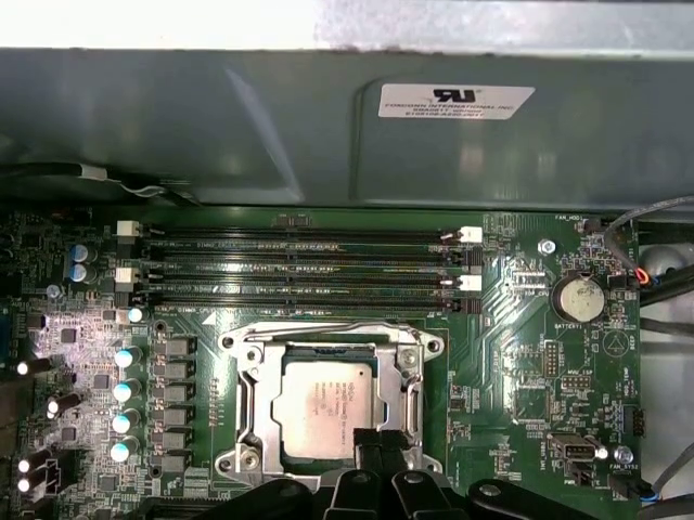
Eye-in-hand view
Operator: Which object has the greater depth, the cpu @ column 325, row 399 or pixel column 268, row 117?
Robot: the cpu @ column 325, row 399
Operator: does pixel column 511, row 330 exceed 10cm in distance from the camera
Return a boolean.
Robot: true
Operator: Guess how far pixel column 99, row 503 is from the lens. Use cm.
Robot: 19.4cm
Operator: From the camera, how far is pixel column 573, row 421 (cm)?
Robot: 19.5cm
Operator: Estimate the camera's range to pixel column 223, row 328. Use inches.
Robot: 7.8in
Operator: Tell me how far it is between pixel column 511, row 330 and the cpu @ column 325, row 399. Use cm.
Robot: 9.0cm
